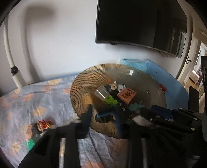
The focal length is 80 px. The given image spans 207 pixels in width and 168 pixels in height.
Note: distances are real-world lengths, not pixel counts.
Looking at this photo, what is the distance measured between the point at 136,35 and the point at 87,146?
1.240 feet

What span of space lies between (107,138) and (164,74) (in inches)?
15.27

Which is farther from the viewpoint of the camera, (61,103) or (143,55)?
(143,55)

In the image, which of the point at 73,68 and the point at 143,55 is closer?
the point at 73,68

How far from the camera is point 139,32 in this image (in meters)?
0.224

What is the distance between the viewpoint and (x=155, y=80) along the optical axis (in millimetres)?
362

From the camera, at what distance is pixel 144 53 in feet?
1.398

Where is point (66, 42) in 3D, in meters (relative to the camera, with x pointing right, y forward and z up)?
(-0.142, 0.257, 0.171)

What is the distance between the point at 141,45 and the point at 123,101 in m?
0.239

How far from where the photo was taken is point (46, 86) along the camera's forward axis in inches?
10.17

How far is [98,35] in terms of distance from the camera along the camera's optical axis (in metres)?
0.198

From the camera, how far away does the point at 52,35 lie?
213 mm

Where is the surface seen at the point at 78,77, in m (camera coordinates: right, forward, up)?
(-0.070, 0.221, 0.024)

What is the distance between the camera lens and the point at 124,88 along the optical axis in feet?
0.883

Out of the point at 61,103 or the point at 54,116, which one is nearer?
the point at 54,116

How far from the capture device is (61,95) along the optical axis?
250 millimetres

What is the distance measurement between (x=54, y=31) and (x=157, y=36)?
455mm

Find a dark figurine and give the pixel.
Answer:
[104, 118]
